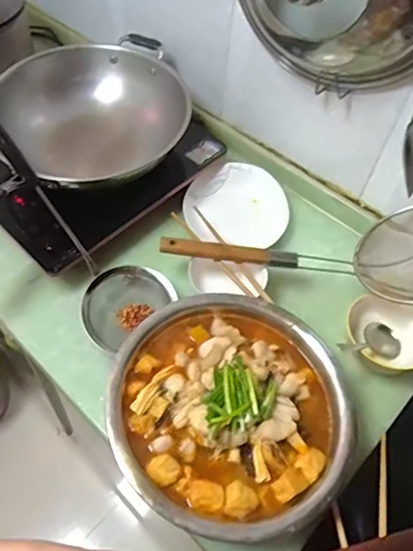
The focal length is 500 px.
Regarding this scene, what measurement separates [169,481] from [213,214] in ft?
1.494

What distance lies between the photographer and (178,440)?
1.980 ft

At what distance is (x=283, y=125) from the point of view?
0.886 meters

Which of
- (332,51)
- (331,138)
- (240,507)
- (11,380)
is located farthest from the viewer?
(11,380)

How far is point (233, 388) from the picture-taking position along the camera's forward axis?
0.606 meters

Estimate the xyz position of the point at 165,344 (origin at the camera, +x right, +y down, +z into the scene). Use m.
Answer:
(-0.056, 0.092, 0.673)

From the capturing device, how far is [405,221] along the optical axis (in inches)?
31.53

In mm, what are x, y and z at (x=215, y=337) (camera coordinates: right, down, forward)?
(10, 80, 665)

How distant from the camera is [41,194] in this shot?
2.291 feet

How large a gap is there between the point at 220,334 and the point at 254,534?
0.231 meters

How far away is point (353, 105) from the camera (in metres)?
0.747

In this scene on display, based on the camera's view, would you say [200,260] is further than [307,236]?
No

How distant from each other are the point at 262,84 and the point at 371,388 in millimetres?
506

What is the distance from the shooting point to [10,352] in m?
1.365

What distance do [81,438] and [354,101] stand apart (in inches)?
48.27

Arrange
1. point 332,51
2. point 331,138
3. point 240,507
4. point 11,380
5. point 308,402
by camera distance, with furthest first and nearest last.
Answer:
point 11,380 > point 331,138 > point 332,51 > point 308,402 > point 240,507

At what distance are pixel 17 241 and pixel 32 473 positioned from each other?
0.950 m

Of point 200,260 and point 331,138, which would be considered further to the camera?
point 331,138

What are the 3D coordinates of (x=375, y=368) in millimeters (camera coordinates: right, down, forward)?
(228, 125, 722)

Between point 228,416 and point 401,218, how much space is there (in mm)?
428

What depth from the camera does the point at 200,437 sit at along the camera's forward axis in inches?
23.63

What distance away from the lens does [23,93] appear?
0.814m

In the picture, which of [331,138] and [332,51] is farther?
[331,138]
